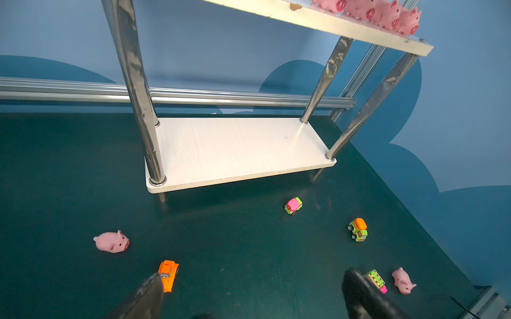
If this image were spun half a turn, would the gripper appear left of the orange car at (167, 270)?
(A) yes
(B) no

(A) yes

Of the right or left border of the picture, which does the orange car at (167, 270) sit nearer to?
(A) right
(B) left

(B) left

